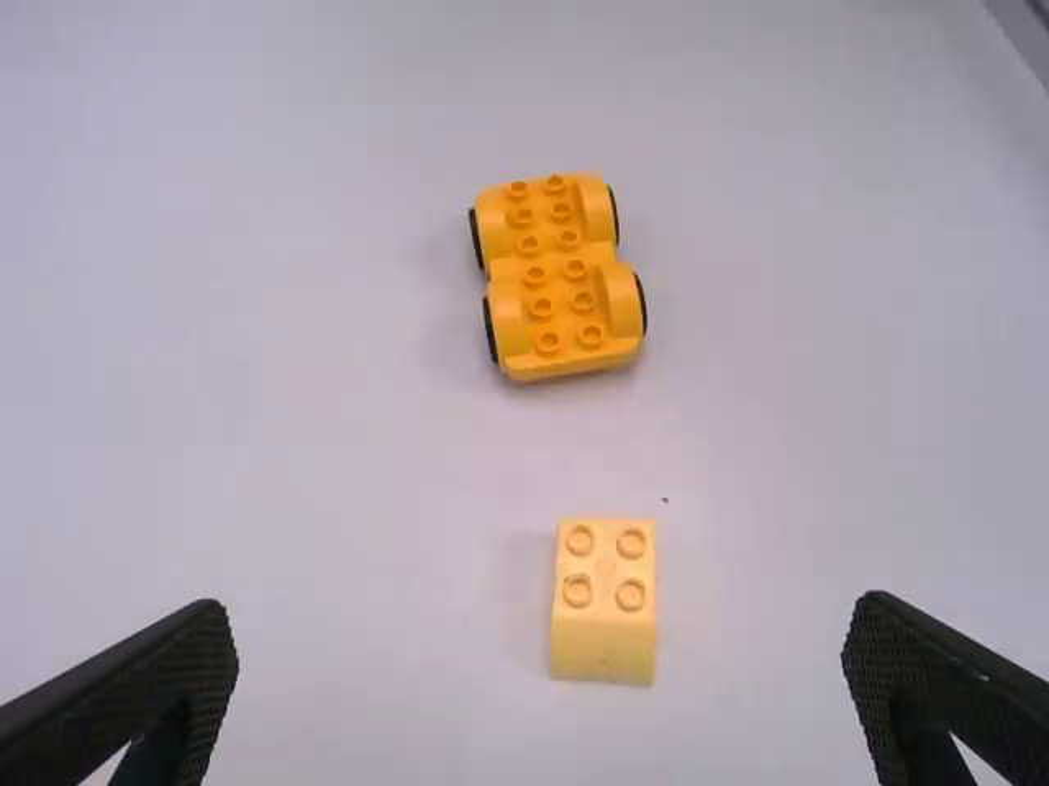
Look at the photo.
the two-by-two studded block span	0.05 meters
the two-by-two studded block physical width	0.03 meters
viewer distance to the two-by-two studded block	0.19 meters
